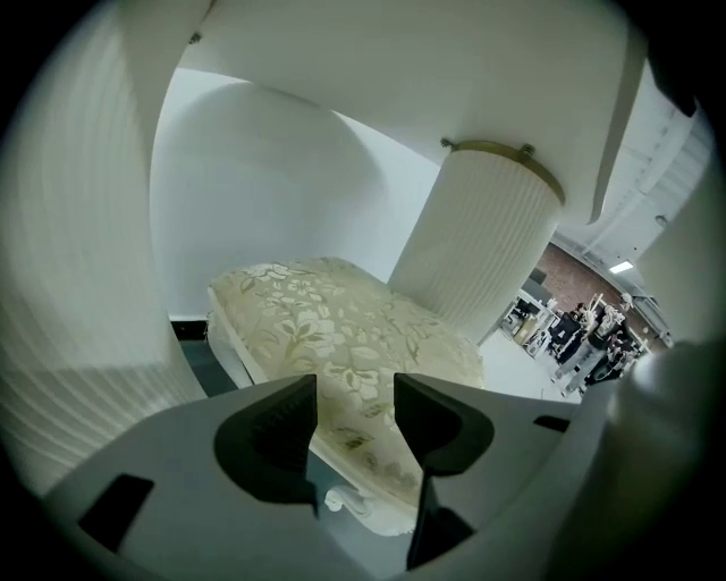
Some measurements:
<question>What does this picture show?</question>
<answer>It shows a wide-angle view past a gripper's black fingers toward a patterned, cream-coloured seat tucked under a white surface with ribbed supports.</answer>
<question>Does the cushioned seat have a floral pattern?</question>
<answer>Yes, its fabric has a floral pattern.</answer>
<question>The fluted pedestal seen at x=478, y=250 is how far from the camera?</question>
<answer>The depth is 24.9 centimetres.</answer>
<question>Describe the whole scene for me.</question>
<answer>A gripper with two black fingers points at a cream floral cushioned seat beneath a large white surface. Ribbed white columns stand on both sides, with a plain white wall behind. Off to the right, a bright room with cluttered equipment and a brick-coloured wall is visible.</answer>
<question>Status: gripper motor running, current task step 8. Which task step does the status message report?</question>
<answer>The status message reports step 8.</answer>
